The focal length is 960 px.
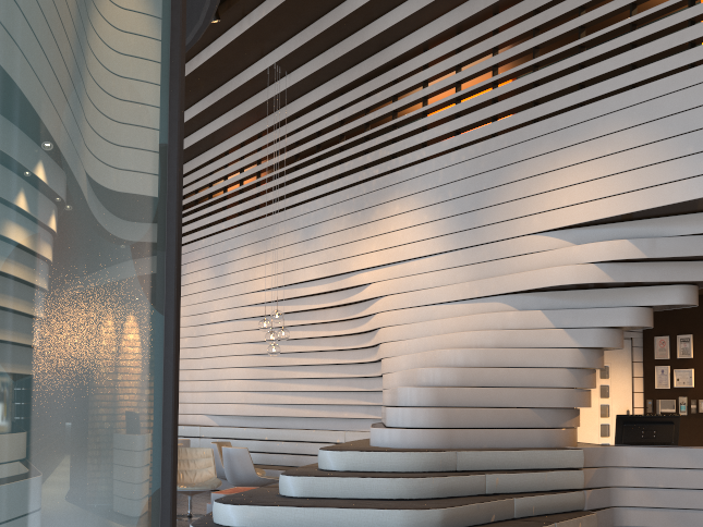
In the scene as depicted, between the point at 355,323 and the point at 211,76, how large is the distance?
4.14 meters

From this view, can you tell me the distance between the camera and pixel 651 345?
1138 cm

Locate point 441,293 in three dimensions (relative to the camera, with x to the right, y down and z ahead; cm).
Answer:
(94, 32, 1007)

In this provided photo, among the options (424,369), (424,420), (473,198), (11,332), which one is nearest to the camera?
(11,332)

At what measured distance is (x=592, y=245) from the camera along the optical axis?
841 cm

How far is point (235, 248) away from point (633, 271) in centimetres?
758

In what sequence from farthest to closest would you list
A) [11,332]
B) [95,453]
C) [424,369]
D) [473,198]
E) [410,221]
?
[410,221]
[473,198]
[424,369]
[95,453]
[11,332]

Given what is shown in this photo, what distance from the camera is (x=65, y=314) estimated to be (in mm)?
1633

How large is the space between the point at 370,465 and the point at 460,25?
498 centimetres

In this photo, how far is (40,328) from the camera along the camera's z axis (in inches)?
62.2

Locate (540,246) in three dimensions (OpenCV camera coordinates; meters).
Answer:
(1.74, -0.15, 8.97)

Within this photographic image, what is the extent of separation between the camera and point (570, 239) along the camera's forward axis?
8.73 m

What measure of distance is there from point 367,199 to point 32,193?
997cm

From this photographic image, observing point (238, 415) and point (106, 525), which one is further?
point (238, 415)

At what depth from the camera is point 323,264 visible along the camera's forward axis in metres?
12.3

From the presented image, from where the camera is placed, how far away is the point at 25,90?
5.22ft

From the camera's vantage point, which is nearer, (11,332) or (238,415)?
(11,332)

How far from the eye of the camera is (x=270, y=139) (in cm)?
1403

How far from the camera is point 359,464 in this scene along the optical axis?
7.60 m

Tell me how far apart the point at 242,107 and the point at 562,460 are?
25.4ft

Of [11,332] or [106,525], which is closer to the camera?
[11,332]

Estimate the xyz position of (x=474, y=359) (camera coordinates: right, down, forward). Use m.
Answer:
(1.12, 0.88, 8.72)

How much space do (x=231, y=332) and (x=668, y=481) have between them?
7584 millimetres
